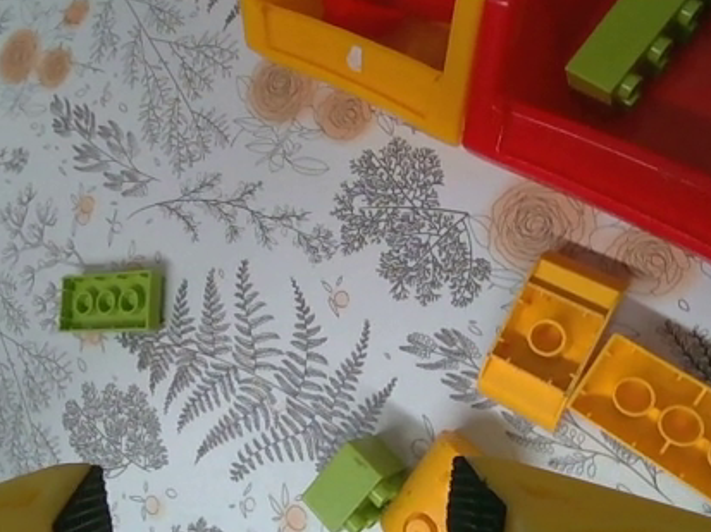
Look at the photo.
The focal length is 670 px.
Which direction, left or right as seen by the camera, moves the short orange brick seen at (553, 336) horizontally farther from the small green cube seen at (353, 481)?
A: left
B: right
B
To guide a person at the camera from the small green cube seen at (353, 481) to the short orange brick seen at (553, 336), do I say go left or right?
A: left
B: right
B
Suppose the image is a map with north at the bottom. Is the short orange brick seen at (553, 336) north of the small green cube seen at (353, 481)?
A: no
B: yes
A
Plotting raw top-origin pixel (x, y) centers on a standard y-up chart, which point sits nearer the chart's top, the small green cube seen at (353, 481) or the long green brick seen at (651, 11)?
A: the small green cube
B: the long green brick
A
